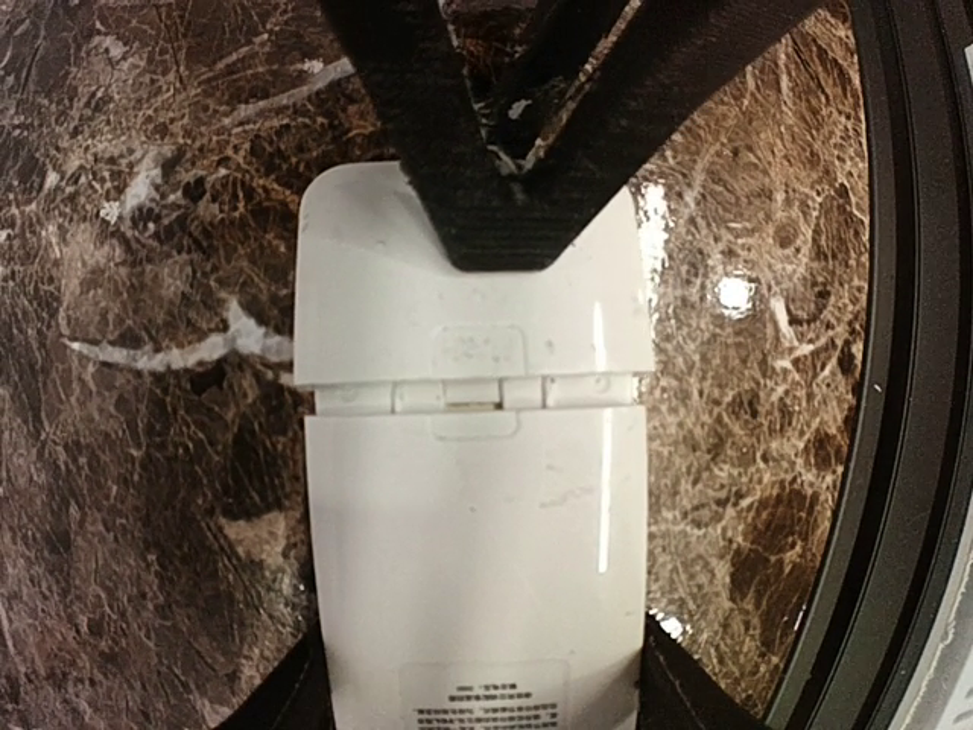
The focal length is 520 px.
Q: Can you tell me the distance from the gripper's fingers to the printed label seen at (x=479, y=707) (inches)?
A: 0.7
